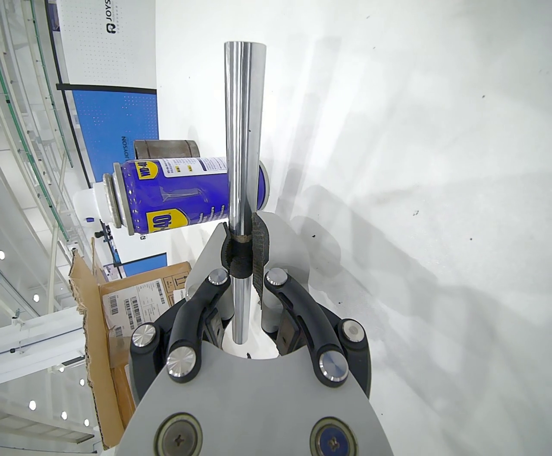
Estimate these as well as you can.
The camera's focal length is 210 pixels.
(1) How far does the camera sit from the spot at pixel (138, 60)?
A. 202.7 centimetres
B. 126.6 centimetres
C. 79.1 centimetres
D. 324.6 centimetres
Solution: A
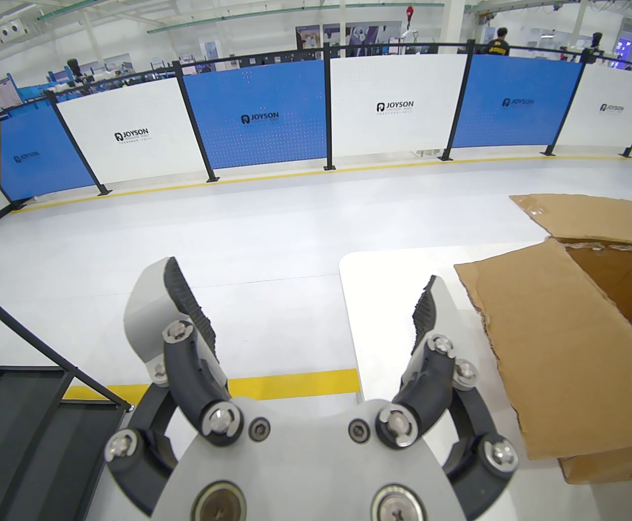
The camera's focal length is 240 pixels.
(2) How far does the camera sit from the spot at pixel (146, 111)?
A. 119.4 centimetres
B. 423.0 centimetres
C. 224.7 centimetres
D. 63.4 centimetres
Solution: C
